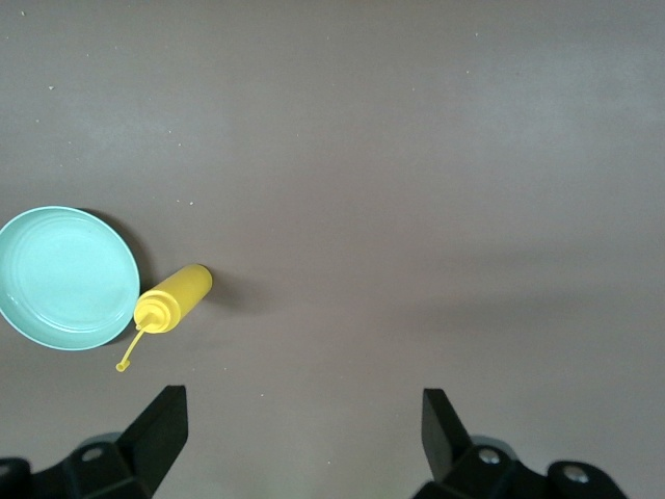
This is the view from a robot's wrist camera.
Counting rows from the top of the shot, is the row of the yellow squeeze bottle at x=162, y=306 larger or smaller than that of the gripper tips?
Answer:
smaller
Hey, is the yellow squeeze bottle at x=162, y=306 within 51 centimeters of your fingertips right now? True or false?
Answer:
true
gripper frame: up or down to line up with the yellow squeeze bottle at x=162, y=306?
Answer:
down
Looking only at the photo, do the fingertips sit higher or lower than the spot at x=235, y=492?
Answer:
higher
